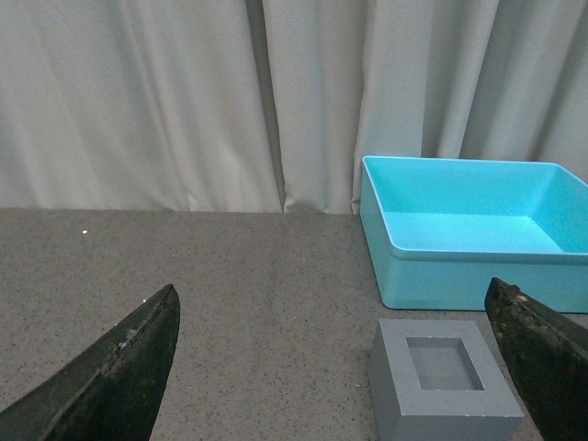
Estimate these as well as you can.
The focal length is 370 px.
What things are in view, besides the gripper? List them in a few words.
Blue bin, grey block with square recess, pale curtain, speckled brown-grey surface.
What's farther from the viewpoint: point column 45, row 95 or the square-recess cube at column 445, row 378?
Point column 45, row 95
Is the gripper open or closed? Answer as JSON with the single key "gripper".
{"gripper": "open"}
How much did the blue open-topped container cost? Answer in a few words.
Can't tell from the photo.
Give me the range from the camera to point column 291, row 214. A rough figure will do. Spell it out.
Sixty-three centimetres
